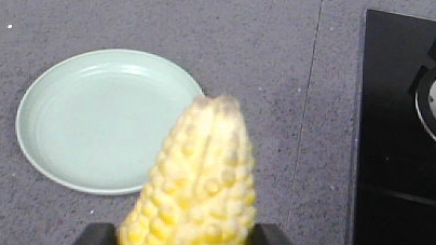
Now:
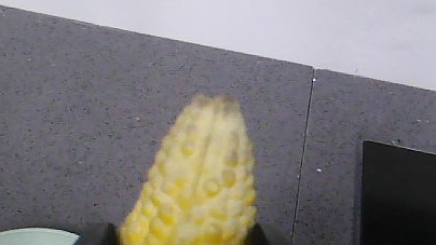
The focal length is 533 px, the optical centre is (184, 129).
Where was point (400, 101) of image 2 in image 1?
out of view
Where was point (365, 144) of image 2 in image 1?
[368, 12]
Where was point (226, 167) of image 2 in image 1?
moved
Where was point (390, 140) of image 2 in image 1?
[388, 9]
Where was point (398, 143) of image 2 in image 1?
[395, 11]
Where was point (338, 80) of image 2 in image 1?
out of view
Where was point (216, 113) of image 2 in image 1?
moved
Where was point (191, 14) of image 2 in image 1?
out of view
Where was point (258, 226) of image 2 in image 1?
on the gripper
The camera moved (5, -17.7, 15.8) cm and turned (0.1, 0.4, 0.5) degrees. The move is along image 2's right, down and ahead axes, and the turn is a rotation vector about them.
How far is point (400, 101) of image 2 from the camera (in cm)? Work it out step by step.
Match in image 1: out of view, so can't triangulate
Depth by eye ≈ 62.4 cm
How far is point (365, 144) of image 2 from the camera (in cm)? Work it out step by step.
Match in image 1: (368, 12)
Lens distortion: small
Corrected for the turn = (368, 12) rotated by (-0.1, -0.4, -0.5) degrees = (363, 12)
Disparity in y = 12 - 144 = -132 px
Pixels from centre = 12 - 129 = -117 px
Depth = (focal length · move down - pixels from centre · move ahead) / disparity = (533 · (-17.7) - (-117) · 15.8) / (-132) = (-9434.1 - (-1848.6)) / (-132) = -7585.5 / (-132) = 57.5 cm
